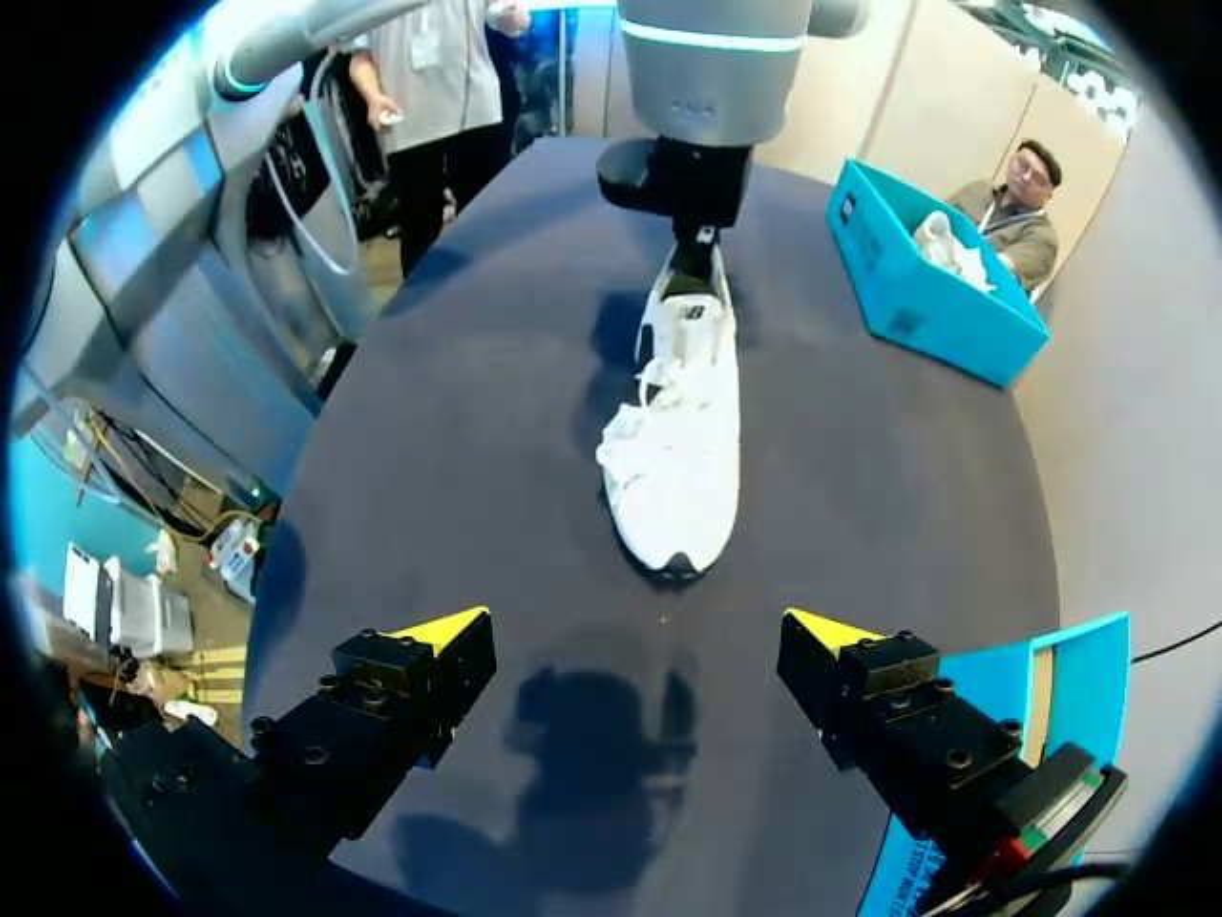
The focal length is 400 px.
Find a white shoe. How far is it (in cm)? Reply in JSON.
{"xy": [669, 453], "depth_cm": 28.2}
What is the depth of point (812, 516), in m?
0.34
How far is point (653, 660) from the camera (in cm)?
27.9
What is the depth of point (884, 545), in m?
0.33
